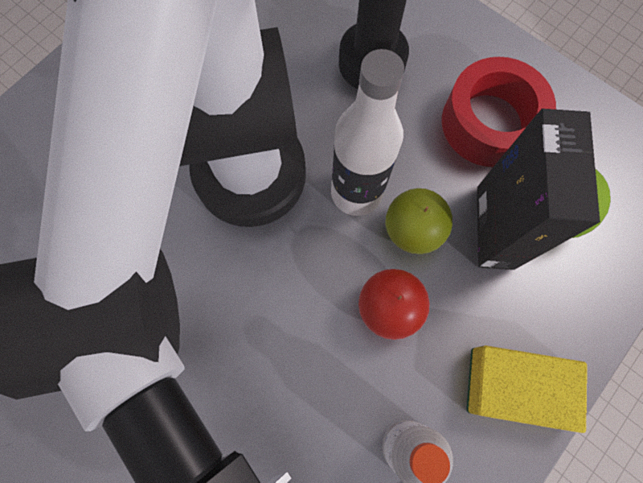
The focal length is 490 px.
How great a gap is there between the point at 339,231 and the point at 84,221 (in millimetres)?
308

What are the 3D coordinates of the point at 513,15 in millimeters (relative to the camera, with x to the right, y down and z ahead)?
(665, -779, 1683)

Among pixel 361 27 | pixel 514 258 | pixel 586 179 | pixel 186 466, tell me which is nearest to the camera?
pixel 186 466

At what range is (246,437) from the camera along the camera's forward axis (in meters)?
0.488

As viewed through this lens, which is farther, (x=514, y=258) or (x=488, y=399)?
(x=514, y=258)

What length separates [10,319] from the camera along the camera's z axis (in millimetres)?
307

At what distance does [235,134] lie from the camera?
0.382 metres

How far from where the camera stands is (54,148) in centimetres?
27.8

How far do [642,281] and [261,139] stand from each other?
1.456 ft

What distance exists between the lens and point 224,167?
1.508 ft

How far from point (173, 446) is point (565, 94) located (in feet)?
1.897

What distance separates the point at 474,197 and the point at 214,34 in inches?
14.42

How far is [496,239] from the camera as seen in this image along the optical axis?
486mm

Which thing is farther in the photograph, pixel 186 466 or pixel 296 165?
pixel 296 165

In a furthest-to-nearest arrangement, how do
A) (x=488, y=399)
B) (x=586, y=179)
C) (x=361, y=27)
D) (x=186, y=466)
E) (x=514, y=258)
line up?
(x=361, y=27)
(x=514, y=258)
(x=488, y=399)
(x=586, y=179)
(x=186, y=466)

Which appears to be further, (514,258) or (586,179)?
(514,258)

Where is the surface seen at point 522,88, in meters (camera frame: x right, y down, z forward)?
(0.231, -0.176, 0.559)

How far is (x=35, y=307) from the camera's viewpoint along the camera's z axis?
1.014 ft

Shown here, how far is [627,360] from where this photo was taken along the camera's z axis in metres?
1.368

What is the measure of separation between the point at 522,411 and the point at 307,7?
0.535 m

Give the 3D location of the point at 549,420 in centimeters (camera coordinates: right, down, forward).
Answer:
(21.4, 16.8, 45.7)

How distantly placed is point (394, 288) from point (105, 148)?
0.951ft

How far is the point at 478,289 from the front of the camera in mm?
531
